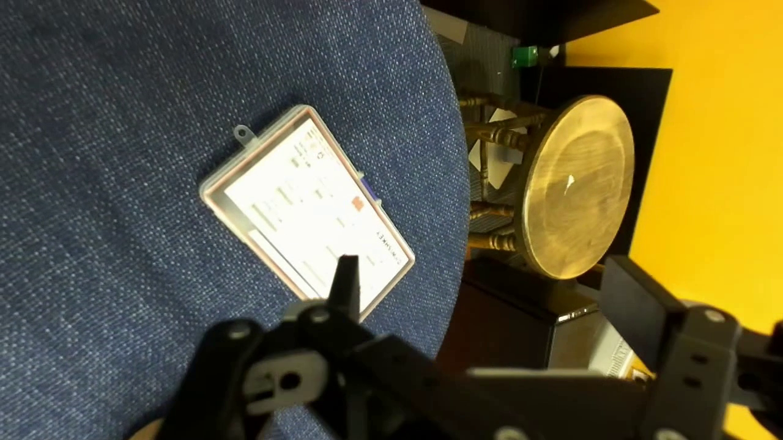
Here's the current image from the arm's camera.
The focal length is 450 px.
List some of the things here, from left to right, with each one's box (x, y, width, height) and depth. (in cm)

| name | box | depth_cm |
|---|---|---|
| clear plastic case | [199, 105, 216, 214] | 30.8 |
| black box | [437, 259, 169, 114] | 128.2 |
| round wooden stool | [466, 95, 168, 184] | 83.1 |

